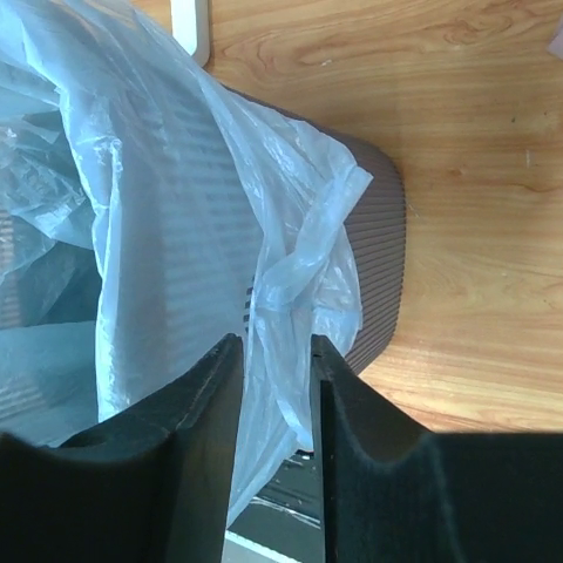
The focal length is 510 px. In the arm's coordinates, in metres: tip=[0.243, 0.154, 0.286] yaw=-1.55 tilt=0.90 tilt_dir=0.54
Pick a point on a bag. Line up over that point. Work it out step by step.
Bag: at (300, 270)
Where the gripper would land: (352, 316)
Gap right in the picture ≈ -0.013 m
Gap up in the picture ≈ 0.018 m
Picture right, in the arm's axes = (cos(yaw), sin(yaw)) = (cos(-1.55), sin(-1.55)) = (0.021, -1.000)
Picture up, in the arm's axes = (-sin(yaw), cos(yaw)) = (1.000, 0.021)
Move = gap right * picture right + gap up * picture up = -0.013 * (0.021, -1.000) + 0.018 * (1.000, 0.021) = (0.018, 0.013) m
Target = tip + move = (0.243, 0.154) + (0.018, 0.013) = (0.261, 0.167) m
Length of the move = sqrt(0.018^2 + 0.013^2) = 0.022 m
Already lined up (within 0.02 m)? 0.022 >= 0.02, so no
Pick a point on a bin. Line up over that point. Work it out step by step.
Bin: at (380, 270)
Where the gripper would land: (352, 316)
Gap right in the picture ≈ -0.056 m (as if seen from straight overhead; perspective puts the point's pixel right of the landing spot)
Gap up in the picture ≈ 0.001 m
Picture right, in the arm's axes = (cos(yaw), sin(yaw)) = (cos(-1.55), sin(-1.55)) = (0.021, -1.000)
Picture up, in the arm's axes = (-sin(yaw), cos(yaw)) = (1.000, 0.021)
Move = gap right * picture right + gap up * picture up = -0.056 * (0.021, -1.000) + 0.001 * (1.000, 0.021) = (0.000, 0.056) m
Target = tip + move = (0.243, 0.154) + (0.000, 0.056) = (0.243, 0.210) m
Length of the move = sqrt(0.000^2 + 0.056^2) = 0.056 m
Already lined up (within 0.02 m)? 0.056 >= 0.02, so no
